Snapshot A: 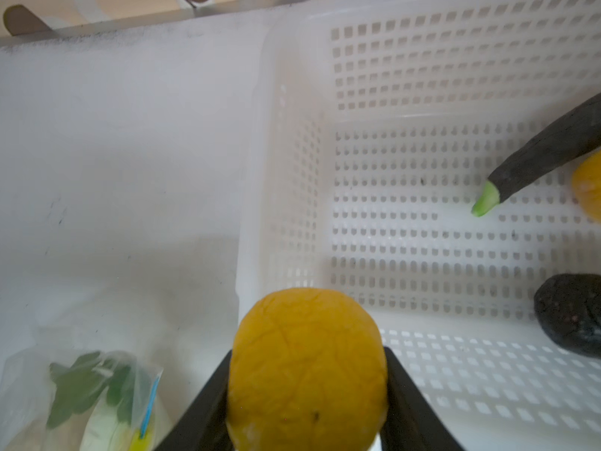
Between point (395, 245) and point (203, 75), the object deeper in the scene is point (203, 75).
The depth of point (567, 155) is 19.3 cm.
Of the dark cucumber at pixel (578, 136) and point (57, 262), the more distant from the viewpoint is point (57, 262).
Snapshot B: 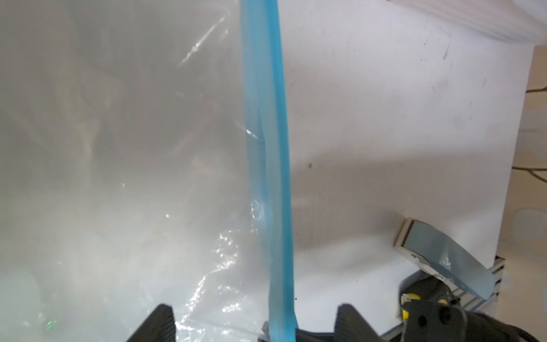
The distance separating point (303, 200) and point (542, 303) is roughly 62.0 cm.
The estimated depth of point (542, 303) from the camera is 52.5 cm.
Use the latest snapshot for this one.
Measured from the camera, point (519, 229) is 54.5 cm away.
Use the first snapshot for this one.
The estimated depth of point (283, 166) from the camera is 20.0 cm.
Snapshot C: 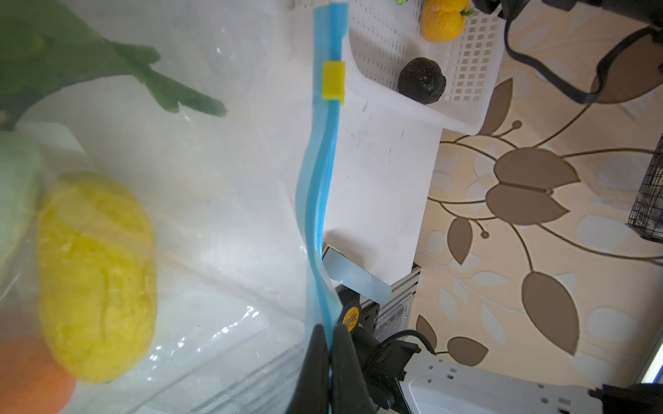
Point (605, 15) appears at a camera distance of 38.9 cm.
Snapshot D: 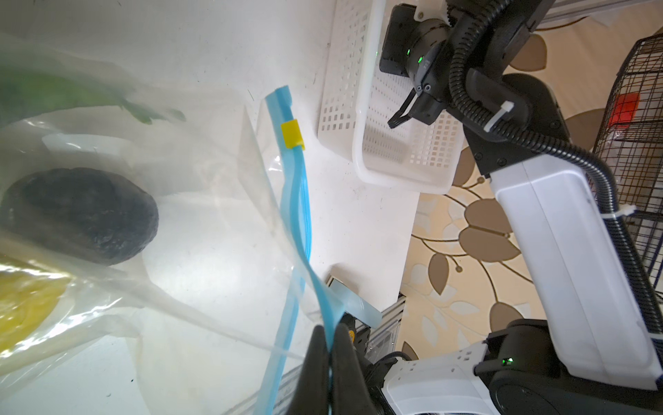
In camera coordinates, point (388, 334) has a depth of 68.2 cm.
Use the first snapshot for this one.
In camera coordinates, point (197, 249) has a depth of 30.2 cm.
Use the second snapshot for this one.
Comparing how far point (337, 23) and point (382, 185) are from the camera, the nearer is point (337, 23).
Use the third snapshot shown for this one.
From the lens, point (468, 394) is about 24.8 cm away.
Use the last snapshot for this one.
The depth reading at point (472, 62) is 19.1 cm.
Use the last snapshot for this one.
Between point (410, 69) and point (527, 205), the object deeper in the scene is point (410, 69).
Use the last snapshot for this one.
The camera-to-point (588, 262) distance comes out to 17.9 cm.
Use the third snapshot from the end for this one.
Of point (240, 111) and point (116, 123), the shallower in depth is point (116, 123).
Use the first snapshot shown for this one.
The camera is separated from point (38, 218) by 36.8 cm.
